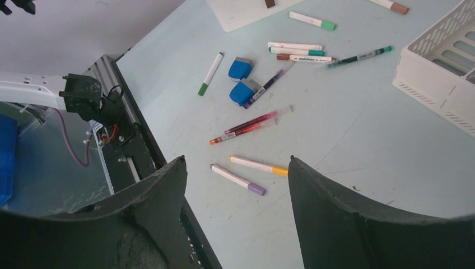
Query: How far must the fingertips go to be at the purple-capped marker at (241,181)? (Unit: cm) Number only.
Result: 30.0
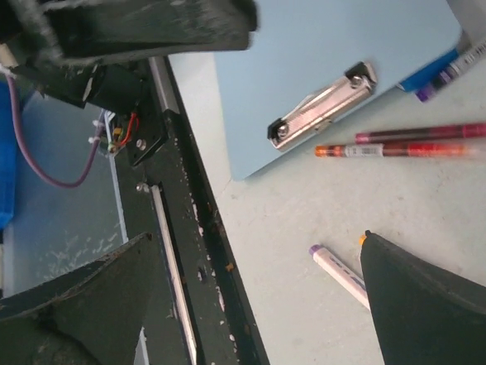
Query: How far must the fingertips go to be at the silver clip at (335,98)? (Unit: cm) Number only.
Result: 17.1
